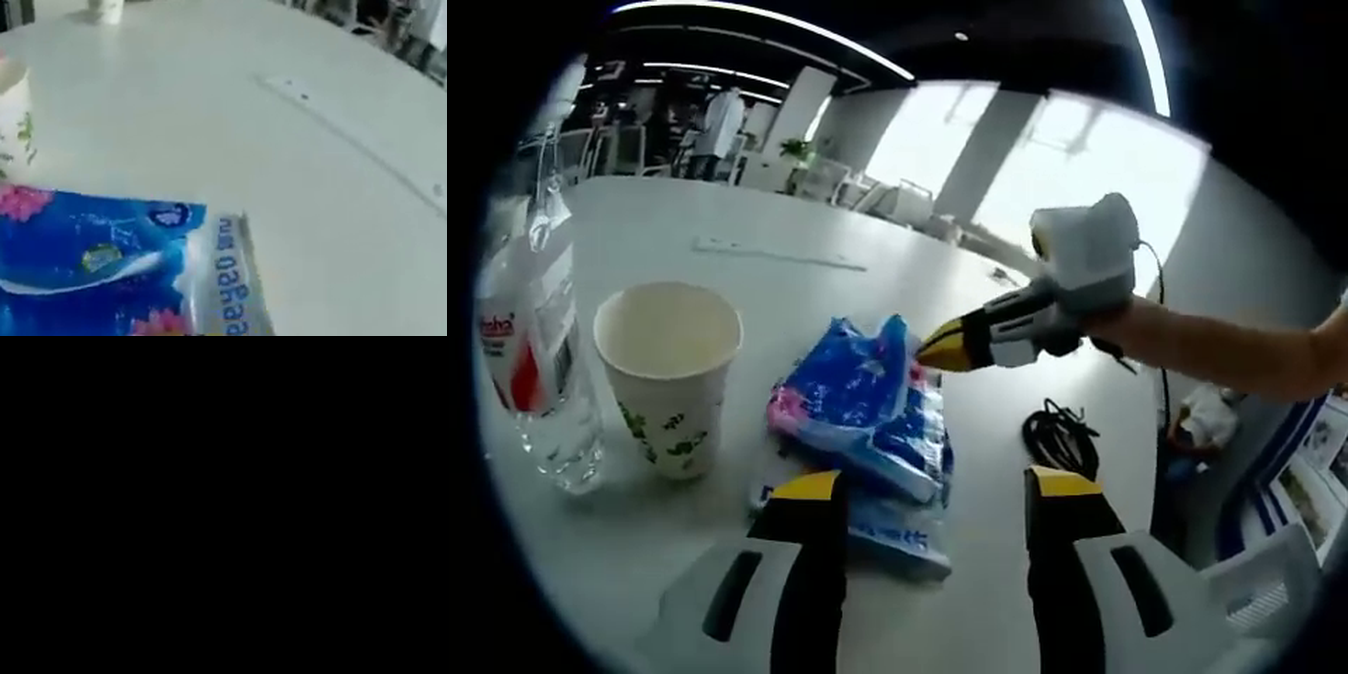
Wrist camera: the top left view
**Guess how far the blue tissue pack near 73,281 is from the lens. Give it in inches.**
Roughly 5.1 in from the viewpoint.

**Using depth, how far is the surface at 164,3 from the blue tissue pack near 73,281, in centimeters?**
roughly 70.0 cm

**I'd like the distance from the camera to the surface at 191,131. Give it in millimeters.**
That's 276 mm.

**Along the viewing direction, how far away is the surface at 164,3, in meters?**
Estimated at 0.658 m.

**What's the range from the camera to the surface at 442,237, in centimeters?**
Roughly 23.8 cm from the viewpoint.

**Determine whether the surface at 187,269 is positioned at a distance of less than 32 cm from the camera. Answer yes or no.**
Yes.

